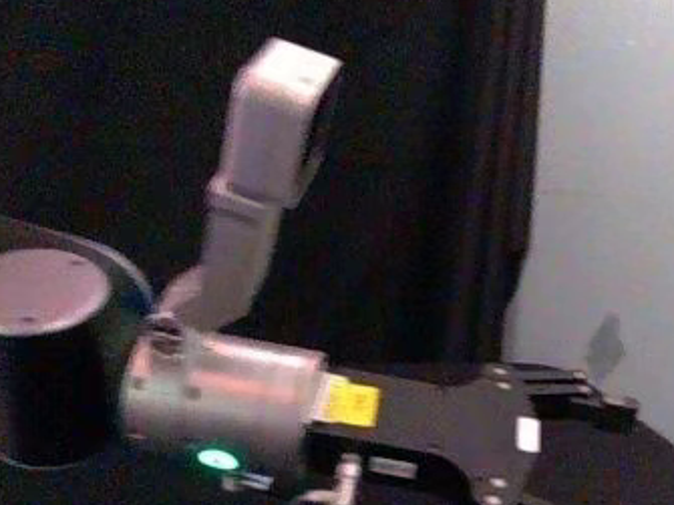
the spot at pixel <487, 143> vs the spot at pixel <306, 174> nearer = The spot at pixel <306, 174>.
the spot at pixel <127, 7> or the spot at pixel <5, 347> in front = The spot at pixel <5, 347>.
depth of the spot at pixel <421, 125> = 95 cm.
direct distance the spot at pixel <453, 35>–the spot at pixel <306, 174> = 72 cm.
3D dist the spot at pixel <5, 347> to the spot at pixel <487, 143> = 70 cm.
